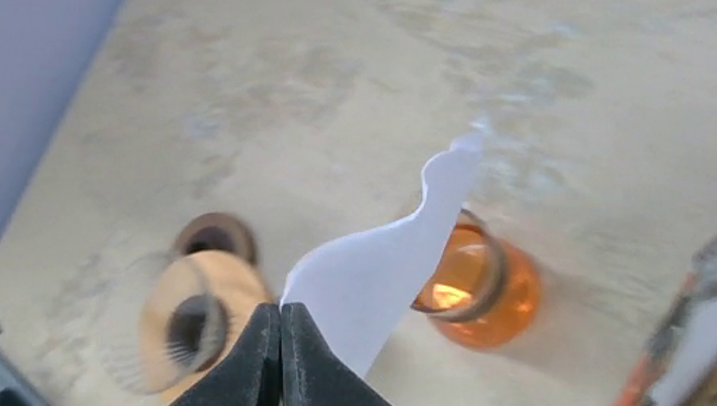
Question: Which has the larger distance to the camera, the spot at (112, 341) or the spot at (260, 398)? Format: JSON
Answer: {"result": "spot at (112, 341)"}

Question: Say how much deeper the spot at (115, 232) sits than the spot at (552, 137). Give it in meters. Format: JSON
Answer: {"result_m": 0.172}

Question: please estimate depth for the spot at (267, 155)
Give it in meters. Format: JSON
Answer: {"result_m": 0.650}

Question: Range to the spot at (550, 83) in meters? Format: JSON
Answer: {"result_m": 0.553}

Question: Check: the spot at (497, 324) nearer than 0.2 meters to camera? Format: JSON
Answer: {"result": false}

